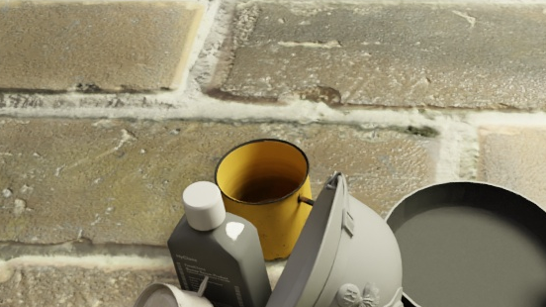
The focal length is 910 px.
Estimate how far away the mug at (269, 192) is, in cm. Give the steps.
Opposite edges: (266, 139), (267, 261)
Actual size ~ 13.3 cm
Size in pixels = sqrt((267 - 266)**2 + (261 - 139)**2) = 122 px
Depth = focal length * actual size / size in pixels = 910 * 13.3 / 122 = 99.2 cm
